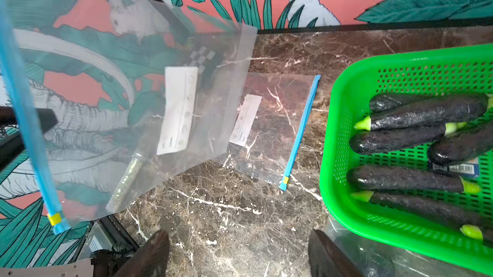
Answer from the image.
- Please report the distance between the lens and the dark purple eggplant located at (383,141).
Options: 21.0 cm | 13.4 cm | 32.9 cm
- 32.9 cm
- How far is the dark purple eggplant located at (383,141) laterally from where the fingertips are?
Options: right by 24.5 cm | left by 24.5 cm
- right by 24.5 cm
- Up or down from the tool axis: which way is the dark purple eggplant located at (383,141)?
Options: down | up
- down
